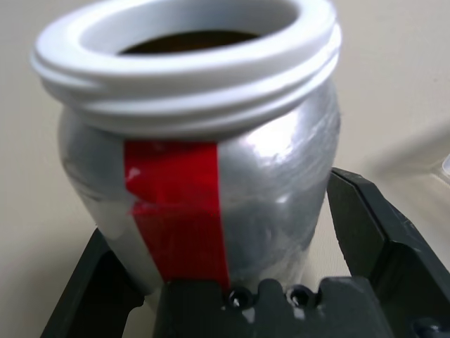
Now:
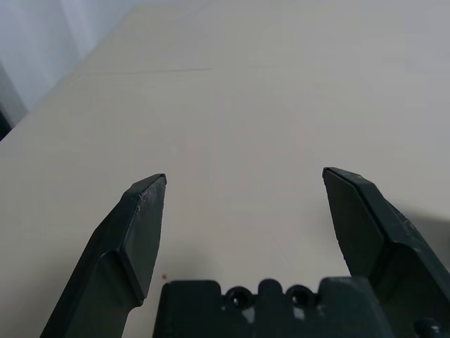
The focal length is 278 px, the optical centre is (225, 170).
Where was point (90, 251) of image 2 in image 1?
on the gripper
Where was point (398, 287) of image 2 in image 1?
on the gripper
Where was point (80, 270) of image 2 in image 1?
on the gripper
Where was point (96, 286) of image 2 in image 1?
on the gripper
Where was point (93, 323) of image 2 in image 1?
on the gripper
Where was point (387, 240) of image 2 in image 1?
on the gripper
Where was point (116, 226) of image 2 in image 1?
on the gripper
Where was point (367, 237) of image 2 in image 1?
on the gripper
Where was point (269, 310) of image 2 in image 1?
on the gripper
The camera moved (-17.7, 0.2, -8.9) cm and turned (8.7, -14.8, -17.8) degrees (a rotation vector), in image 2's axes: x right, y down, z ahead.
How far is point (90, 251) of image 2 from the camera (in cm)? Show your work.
Match in image 1: it moves with the camera, so can't triangulate
Estimated depth ~ 7.9 cm
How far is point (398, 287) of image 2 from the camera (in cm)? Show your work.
Match in image 1: it moves with the camera, so can't triangulate
Estimated depth ~ 8.0 cm
